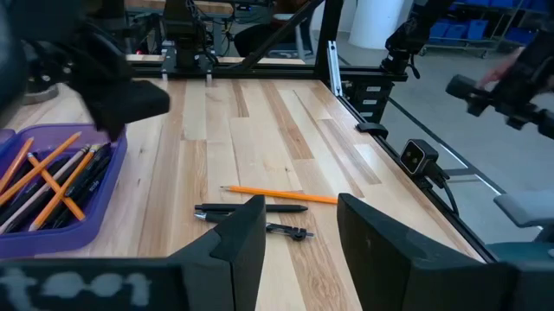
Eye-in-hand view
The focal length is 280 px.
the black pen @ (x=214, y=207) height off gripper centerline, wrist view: down: 124 millimeters
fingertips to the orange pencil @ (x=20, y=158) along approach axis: 253 millimeters
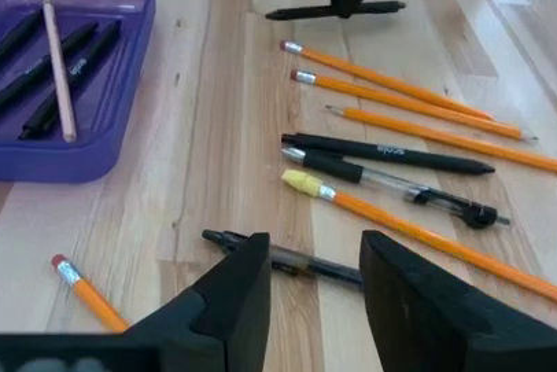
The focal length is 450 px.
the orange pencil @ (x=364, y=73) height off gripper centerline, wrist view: up: 10 millimeters
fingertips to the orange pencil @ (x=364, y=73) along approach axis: 266 millimeters
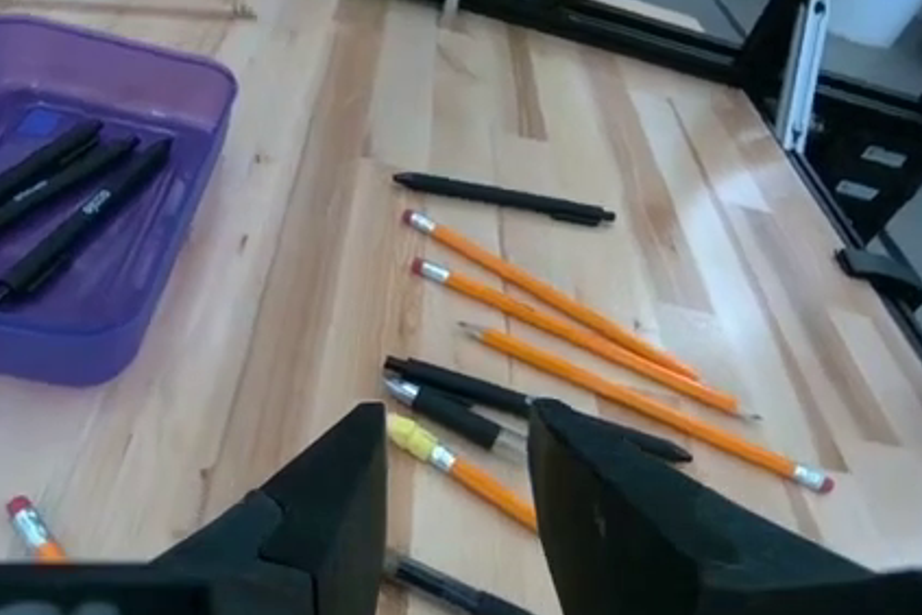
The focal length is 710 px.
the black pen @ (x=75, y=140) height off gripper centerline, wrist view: up: 15 millimeters
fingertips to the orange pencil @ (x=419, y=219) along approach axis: 290 millimeters
